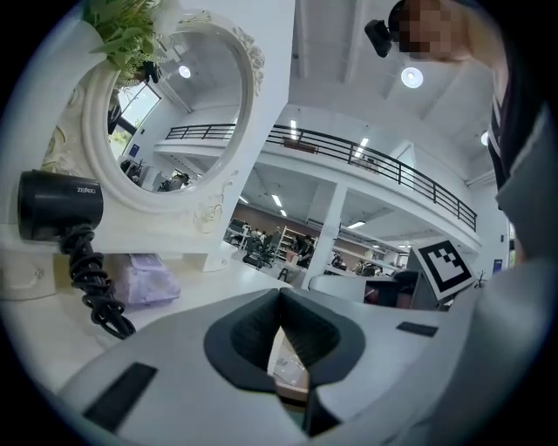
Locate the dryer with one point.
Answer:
(57, 206)

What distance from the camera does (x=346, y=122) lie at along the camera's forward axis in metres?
3.219

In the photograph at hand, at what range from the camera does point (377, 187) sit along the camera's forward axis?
225.0 centimetres

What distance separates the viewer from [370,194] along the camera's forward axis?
225.1 cm

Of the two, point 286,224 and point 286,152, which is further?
point 286,224

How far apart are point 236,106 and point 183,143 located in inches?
83.70

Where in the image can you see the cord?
(96, 295)

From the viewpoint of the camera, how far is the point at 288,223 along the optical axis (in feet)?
18.386

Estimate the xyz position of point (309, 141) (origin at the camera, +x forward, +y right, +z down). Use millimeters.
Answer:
(2920, 796, -1917)

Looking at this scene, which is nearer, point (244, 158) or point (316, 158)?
point (244, 158)

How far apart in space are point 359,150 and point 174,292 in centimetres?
382.0

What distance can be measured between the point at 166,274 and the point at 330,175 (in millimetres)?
2750

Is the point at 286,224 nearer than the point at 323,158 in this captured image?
No

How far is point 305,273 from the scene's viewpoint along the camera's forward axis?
2370 millimetres

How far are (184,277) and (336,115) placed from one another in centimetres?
482.8

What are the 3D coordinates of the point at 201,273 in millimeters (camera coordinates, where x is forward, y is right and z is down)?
(370, -244, 178)

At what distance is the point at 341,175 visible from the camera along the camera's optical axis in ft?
7.883

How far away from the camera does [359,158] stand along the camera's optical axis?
2655mm

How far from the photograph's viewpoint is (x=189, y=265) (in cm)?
38.0
